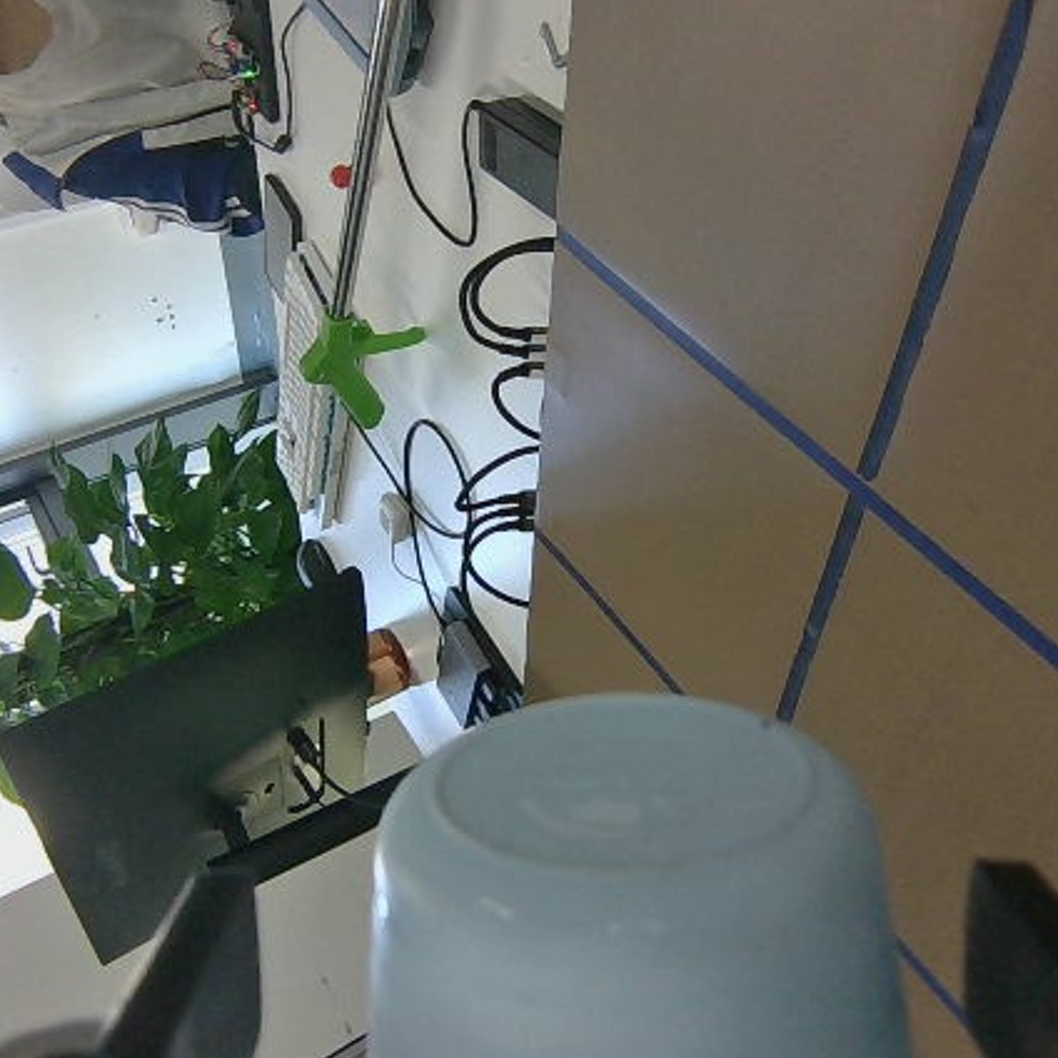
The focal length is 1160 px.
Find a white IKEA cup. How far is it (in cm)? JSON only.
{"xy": [632, 884], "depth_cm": 11.7}
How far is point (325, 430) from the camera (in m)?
1.329
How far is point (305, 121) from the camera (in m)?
1.111
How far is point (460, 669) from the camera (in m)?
1.210
